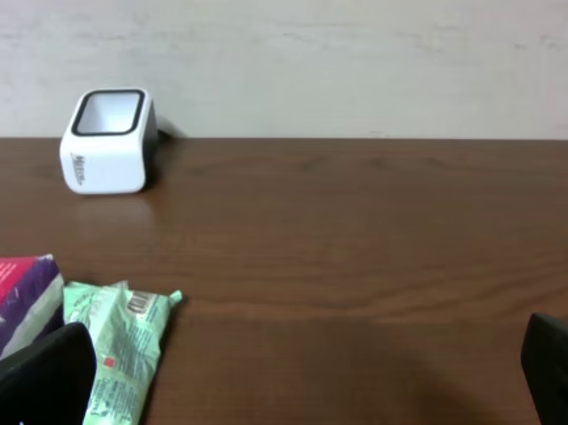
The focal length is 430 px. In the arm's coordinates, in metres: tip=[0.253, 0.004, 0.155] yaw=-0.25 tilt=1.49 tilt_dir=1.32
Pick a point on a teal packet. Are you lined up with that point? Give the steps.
Teal packet: pixel (122, 314)
Spot straight below the gripper: below the picture
Error right in the picture ≈ -0.121 m
Error up in the picture ≈ 0.142 m
Picture right, in the arm's axes = (cos(yaw), sin(yaw)) = (cos(-0.25), sin(-0.25)) = (0.969, -0.247)
Picture up, in the arm's axes = (-sin(yaw), cos(yaw)) = (0.247, 0.969)
Move = error right × picture right + error up × picture up = -0.121 × (0.969, -0.247) + 0.142 × (0.247, 0.969) = (-0.082, 0.167) m
Target = tip + move = (0.253, 0.004) + (-0.082, 0.167) = (0.171, 0.171) m
Length of the move = √((-0.082)² + 0.167²) = 0.186 m
Lined up (within 0.02 m)? 0.186 ≥ 0.02, so no
